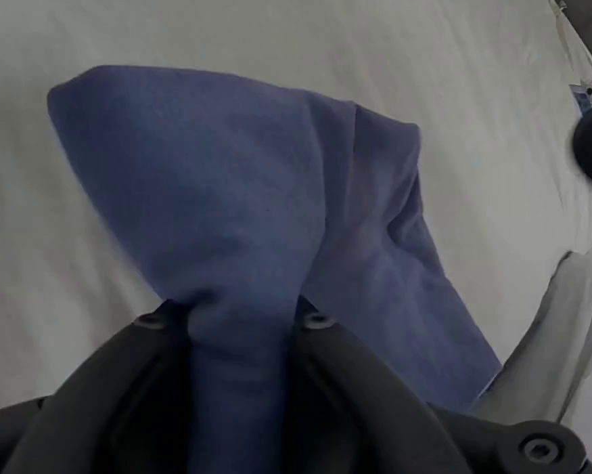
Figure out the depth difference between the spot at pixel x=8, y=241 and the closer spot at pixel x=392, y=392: approximately 2.5 inches
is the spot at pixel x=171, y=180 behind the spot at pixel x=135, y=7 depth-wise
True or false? false
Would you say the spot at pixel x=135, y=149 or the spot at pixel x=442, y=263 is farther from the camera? the spot at pixel x=442, y=263
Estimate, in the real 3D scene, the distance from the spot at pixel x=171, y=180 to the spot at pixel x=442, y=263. approximately 9.5 inches
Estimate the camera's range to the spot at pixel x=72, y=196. approximately 6.3 inches
